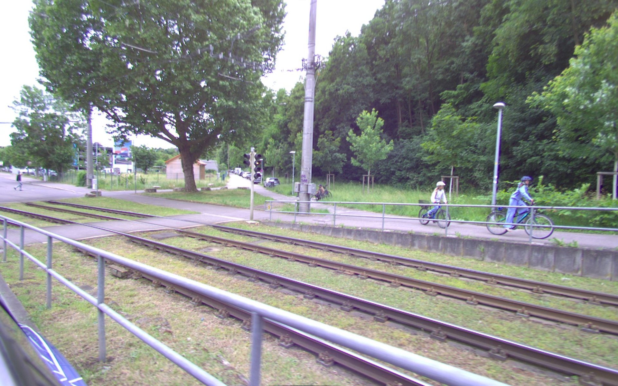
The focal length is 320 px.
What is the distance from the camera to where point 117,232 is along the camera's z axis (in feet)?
36.0

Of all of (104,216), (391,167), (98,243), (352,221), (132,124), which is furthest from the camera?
(391,167)

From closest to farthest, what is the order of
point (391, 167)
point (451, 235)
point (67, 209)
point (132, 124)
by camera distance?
point (451, 235)
point (67, 209)
point (132, 124)
point (391, 167)

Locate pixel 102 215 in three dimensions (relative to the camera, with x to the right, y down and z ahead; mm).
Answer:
(-10556, 1189, 16797)

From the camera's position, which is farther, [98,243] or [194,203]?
[194,203]

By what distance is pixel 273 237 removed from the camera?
11.1 m

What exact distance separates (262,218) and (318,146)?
39.3 metres

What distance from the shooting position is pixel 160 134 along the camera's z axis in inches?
993

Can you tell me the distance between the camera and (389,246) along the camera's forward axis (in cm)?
977

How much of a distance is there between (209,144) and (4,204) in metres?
15.8

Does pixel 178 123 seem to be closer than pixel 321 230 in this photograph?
No

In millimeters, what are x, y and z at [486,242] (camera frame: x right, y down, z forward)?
(4753, 1265, 8351)

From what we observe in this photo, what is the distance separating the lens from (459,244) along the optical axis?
8.80 metres

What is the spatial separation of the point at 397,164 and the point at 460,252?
87.8 feet

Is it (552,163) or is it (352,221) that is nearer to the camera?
(352,221)

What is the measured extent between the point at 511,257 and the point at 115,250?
10.5 m

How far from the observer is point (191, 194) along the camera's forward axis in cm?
2796

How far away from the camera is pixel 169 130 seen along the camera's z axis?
27.3 metres

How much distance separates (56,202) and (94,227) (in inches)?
546

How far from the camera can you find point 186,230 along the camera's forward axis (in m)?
12.0

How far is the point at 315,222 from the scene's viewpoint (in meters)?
12.7

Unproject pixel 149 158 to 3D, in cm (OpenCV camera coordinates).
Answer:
(-3709, -788, 7715)

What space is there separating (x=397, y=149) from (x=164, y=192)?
24.5m
